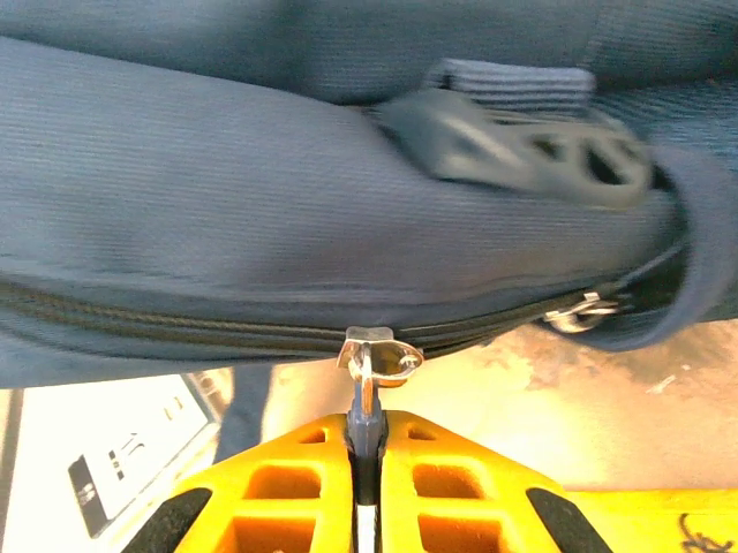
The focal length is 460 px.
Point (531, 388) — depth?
Point (531, 388) sits about 7.8 inches away.
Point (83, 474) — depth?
Point (83, 474) sits about 9.9 inches away.
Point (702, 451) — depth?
Point (702, 451) sits about 6.6 inches away.
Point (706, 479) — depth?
Point (706, 479) sits about 6.4 inches away.
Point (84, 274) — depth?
Point (84, 274) sits about 2.8 inches away.
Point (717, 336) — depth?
Point (717, 336) sits about 7.2 inches away.
